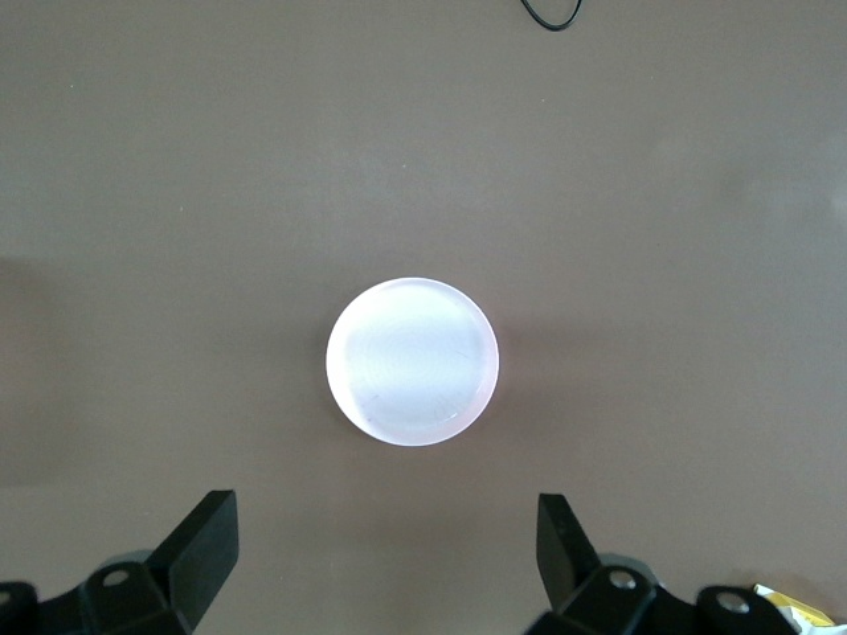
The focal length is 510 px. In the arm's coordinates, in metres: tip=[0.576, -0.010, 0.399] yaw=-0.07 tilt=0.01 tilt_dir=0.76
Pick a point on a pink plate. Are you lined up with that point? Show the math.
Pink plate: at (413, 361)
Where the gripper would land: (410, 336)
Error right in the picture ≈ 0.002 m
Error up in the picture ≈ -0.029 m
Picture right, in the arm's axes = (cos(yaw), sin(yaw)) = (cos(-0.07), sin(-0.07)) = (0.998, -0.070)
Picture up, in the arm's axes = (-sin(yaw), cos(yaw)) = (0.070, 0.998)
Move = error right * picture right + error up * picture up = 0.002 * (0.998, -0.070) + (-0.029) * (0.070, 0.998) = (0.000, -0.029) m
Target = tip + move = (0.576, -0.010) + (0.000, -0.029) = (0.576, -0.039) m
Distance to move = sqrt(0.000^2 + (-0.029)^2) = 0.029 m
Lined up (within 0.02 m)? 0.029 >= 0.02, so no
